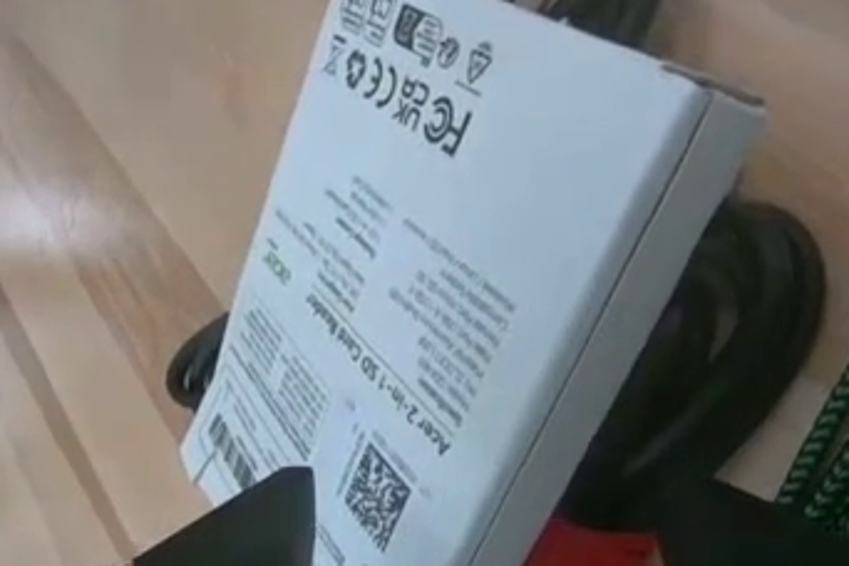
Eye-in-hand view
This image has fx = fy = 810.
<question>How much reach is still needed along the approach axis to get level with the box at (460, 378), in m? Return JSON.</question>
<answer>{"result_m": 0.011}</answer>
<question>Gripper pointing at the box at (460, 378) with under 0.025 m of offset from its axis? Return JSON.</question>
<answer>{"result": true}</answer>
